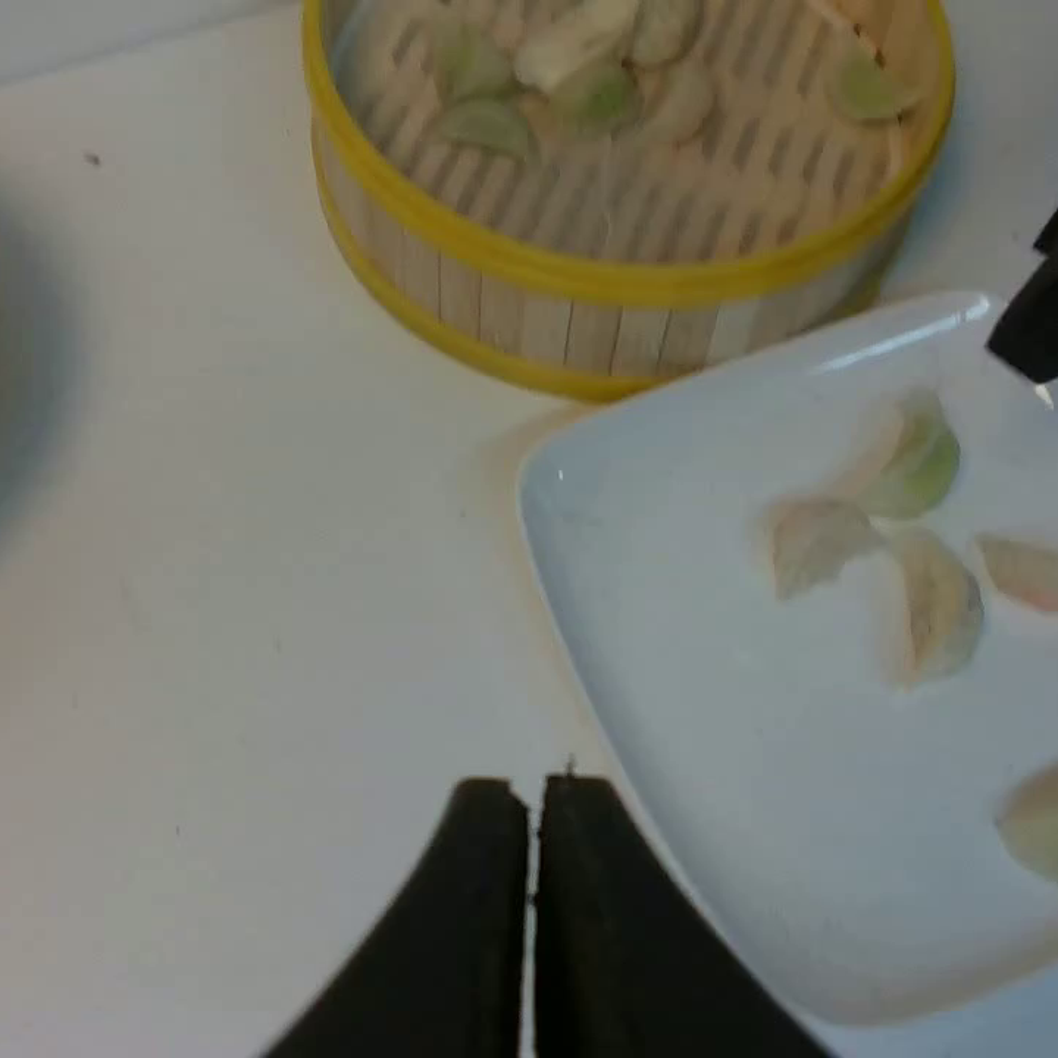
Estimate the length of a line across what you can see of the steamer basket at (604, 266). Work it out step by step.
Physical size ≈ 23.1 cm
Edge pixels: (321, 199), (913, 199)
Size in pixels = 913 - 321 = 592 px
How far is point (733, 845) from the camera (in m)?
0.438
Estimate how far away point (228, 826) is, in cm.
43.5
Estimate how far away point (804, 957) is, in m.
0.421
